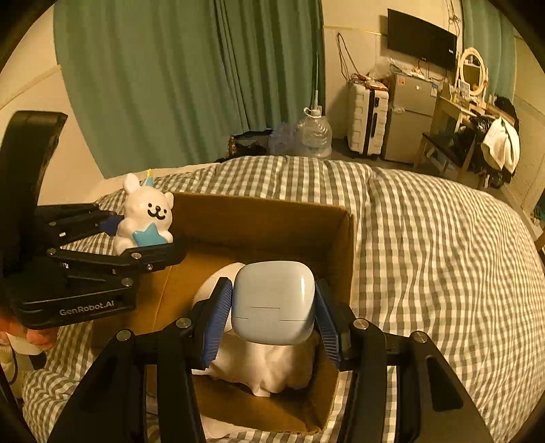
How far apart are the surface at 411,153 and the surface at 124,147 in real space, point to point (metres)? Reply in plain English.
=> The surface at 411,153 and the surface at 124,147 sit about 2.075 m from each other.
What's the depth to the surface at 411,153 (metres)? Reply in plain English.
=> The surface at 411,153 has a depth from the camera of 1.466 m.
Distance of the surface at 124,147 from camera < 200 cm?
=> Yes
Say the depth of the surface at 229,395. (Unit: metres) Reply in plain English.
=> The distance from the camera to the surface at 229,395 is 0.161 m.
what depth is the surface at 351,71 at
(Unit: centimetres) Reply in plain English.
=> The camera is separated from the surface at 351,71 by 139.0 cm.
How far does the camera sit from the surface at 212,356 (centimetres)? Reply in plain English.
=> Relative to the camera, the surface at 212,356 sits at a depth of 6.6 cm.
